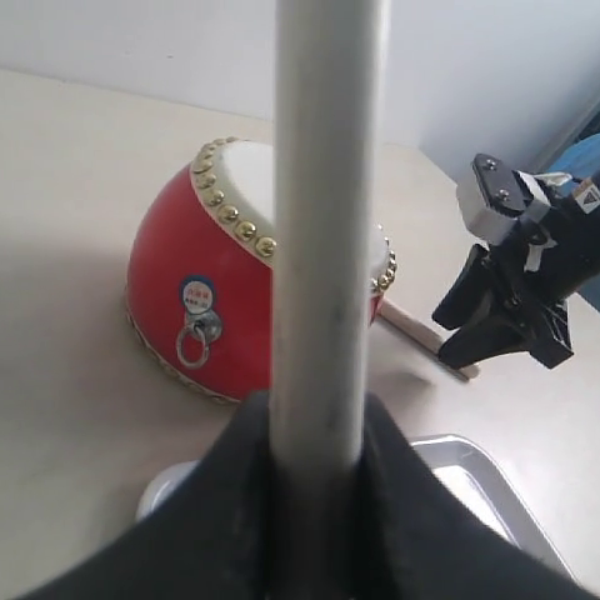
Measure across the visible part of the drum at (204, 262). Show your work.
Real size ≈ 13.1 cm
Edges: (192, 389), (216, 140)
Size in the image = sqrt((216 - 192)^2 + (389 - 140)^2) = 250 px
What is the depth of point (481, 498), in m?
0.395
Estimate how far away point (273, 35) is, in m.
0.631
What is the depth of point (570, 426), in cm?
54.8
